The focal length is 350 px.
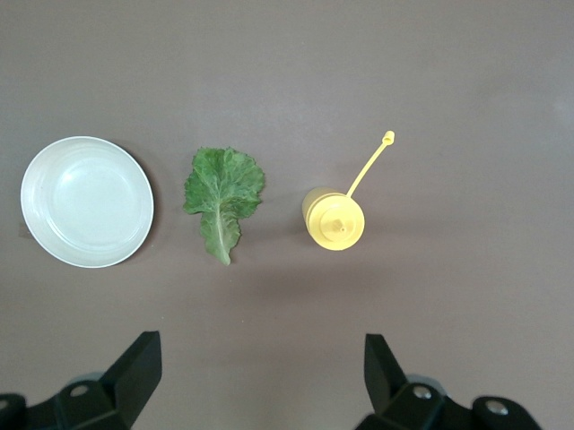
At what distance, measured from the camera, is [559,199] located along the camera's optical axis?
0.541 meters

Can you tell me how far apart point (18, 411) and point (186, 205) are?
454mm

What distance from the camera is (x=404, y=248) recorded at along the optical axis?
1.809ft

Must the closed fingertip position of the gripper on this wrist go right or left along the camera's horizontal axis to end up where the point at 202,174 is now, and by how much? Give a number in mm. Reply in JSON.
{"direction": "left", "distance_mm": 120}

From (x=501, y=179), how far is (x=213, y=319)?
0.509m

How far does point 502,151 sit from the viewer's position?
531mm

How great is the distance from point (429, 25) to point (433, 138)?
164 millimetres

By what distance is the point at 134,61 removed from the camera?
510mm

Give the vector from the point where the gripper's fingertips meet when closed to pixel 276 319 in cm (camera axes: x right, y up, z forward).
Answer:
(-1.0, -10.9, 40.3)

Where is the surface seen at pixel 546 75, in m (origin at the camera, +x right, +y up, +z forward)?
(0.386, 0.211, 0.515)

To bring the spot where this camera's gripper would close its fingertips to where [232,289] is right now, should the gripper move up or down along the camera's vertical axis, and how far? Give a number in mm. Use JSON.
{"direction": "down", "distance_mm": 59}

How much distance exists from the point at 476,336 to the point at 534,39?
1.536ft

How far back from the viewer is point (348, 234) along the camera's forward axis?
374mm

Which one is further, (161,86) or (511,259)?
(511,259)

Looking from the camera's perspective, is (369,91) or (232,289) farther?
(232,289)

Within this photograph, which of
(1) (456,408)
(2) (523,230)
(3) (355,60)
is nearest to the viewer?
(1) (456,408)

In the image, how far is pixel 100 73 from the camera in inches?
20.16

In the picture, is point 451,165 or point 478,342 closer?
point 451,165

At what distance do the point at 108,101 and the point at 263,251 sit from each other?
12.85 inches

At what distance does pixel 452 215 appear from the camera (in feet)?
1.786

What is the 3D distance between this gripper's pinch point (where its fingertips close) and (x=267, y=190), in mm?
388

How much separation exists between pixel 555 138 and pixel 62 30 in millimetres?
758

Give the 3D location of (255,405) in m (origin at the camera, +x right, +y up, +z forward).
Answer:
(-0.058, -0.323, 0.589)

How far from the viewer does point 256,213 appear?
54.4 centimetres

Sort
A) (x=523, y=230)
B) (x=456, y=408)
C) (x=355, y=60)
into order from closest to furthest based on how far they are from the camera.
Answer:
(x=456, y=408)
(x=355, y=60)
(x=523, y=230)

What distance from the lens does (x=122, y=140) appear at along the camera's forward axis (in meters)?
0.526

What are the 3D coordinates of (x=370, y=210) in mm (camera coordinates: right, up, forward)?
(127, 10, 543)
